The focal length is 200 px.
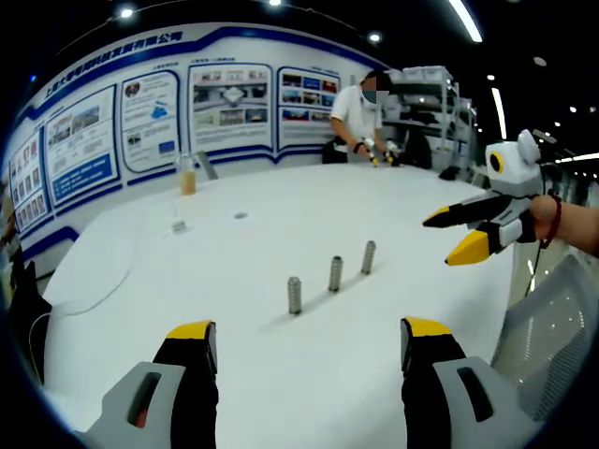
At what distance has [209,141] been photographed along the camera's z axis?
5.816ft

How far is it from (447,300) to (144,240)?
2.169 ft

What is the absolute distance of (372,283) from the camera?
0.288 meters

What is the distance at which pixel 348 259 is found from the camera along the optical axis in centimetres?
34.8

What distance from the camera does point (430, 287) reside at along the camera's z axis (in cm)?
26.8

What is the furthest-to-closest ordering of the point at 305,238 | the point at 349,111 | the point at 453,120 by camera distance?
the point at 453,120, the point at 349,111, the point at 305,238

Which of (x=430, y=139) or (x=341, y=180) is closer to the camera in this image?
(x=341, y=180)

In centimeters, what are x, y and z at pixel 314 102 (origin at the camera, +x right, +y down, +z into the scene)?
(12.1, -163.3, 218.3)

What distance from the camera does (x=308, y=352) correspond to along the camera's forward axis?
0.622ft

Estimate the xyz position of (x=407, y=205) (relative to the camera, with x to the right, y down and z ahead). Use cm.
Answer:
(35.1, -8.2, 61.1)

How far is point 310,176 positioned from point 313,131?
173.4 centimetres

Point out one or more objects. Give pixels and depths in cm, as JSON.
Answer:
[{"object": "table", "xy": [360, 196], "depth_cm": 67.0}, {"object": "pins", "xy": [335, 273], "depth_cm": 26.2}]

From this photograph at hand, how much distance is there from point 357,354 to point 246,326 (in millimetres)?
136

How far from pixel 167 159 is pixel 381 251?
2.133 m

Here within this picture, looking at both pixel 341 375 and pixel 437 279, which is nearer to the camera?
pixel 341 375

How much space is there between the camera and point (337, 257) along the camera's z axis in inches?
10.21

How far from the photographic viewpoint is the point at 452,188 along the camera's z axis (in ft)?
3.003

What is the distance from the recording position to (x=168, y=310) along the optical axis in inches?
8.82
